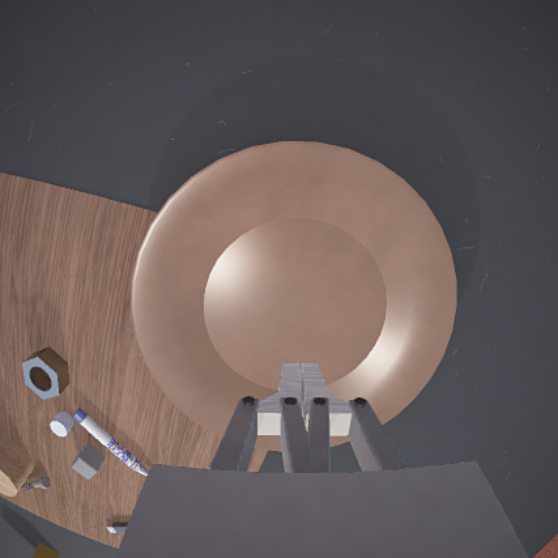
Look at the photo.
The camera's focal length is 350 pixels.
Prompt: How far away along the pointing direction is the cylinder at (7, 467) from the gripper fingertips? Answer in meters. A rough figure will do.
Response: Roughly 0.05 m.

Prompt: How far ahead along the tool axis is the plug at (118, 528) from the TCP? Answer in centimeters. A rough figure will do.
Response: Roughly 8 cm.

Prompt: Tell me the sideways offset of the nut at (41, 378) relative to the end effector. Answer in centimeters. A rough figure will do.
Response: Left: 23 cm.

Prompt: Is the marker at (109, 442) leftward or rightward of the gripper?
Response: Left.

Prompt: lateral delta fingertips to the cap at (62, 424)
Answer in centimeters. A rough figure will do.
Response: Left: 21 cm.

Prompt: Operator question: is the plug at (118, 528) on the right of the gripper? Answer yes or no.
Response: No.

